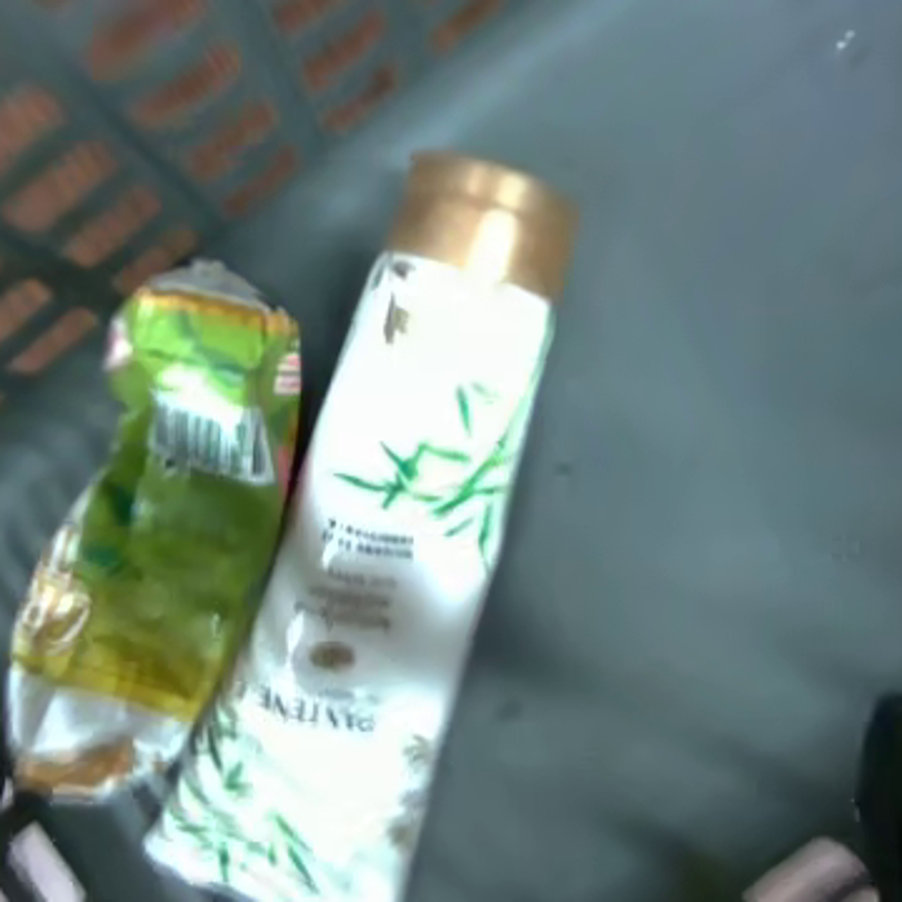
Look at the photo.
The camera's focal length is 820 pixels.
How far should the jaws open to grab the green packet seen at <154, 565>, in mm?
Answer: About 48 mm across.
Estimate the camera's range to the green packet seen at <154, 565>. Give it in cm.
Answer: 19.2 cm, roughly.
